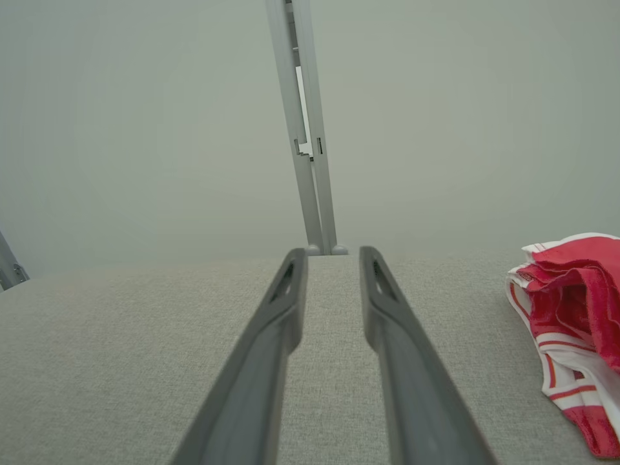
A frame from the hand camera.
**Question:** How far off is pixel (571, 203) from whoever took this picture? Round it. Tell me briefly.
**Answer:** Maybe 65 cm.

**Question:** Estimate the distance between the camera and pixel (573, 31). Round it. Answer in a sentence.
**Answer:** I'd estimate 53 cm.

**Question:** Estimate, in the real 3D scene, the distance from pixel (571, 203) to pixel (492, 212). Round it. Tell me briefly.
**Answer:** Straight line: 16 cm.

